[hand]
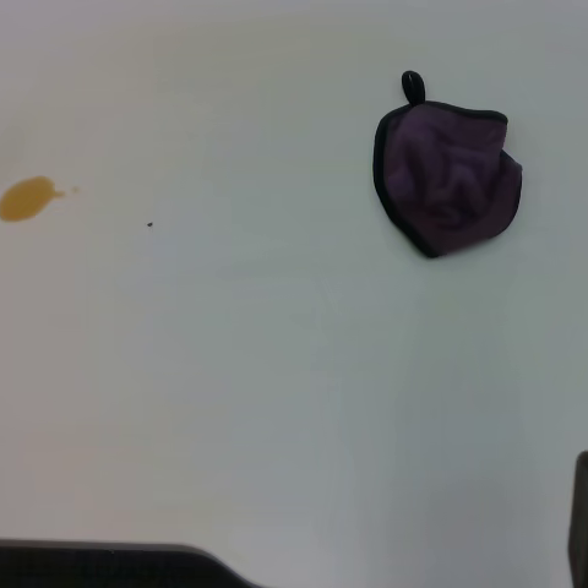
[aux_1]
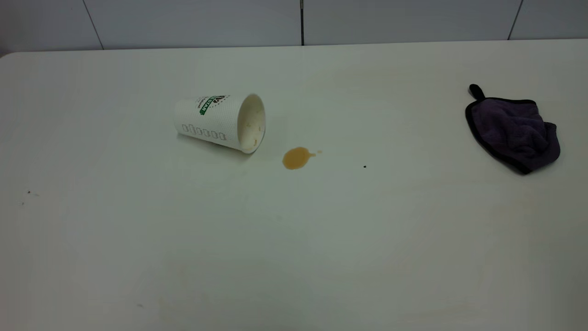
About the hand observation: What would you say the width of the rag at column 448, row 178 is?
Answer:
13.4 centimeters
